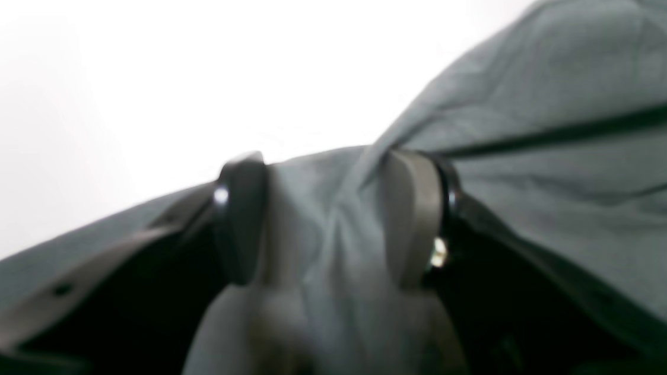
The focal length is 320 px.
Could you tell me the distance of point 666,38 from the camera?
0.110 metres

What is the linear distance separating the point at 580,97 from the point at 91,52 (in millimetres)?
188

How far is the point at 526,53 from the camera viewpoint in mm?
111

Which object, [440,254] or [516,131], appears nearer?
[440,254]

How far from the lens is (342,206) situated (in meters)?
0.114

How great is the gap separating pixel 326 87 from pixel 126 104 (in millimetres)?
84

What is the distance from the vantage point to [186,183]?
0.435ft

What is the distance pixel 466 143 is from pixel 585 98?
43 mm

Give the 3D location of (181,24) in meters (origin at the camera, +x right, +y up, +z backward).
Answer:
(-0.061, 0.065, -0.129)

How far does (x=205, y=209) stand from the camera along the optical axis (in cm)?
8.4

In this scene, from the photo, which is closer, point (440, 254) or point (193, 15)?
point (440, 254)

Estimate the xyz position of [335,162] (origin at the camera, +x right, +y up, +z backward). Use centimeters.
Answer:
(0.1, 0.9, -11.6)

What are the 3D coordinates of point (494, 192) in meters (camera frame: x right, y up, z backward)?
(0.057, -0.002, -0.116)

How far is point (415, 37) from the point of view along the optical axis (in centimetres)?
12.3

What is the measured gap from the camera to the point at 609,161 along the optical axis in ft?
0.381

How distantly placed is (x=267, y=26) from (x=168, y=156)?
0.066 metres

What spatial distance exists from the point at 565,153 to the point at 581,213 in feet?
0.075

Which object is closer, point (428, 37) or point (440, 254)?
point (440, 254)

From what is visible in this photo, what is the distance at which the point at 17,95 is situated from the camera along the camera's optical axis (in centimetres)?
13.6

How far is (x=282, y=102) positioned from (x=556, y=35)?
99mm

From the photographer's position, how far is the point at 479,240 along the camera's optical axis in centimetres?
7.4
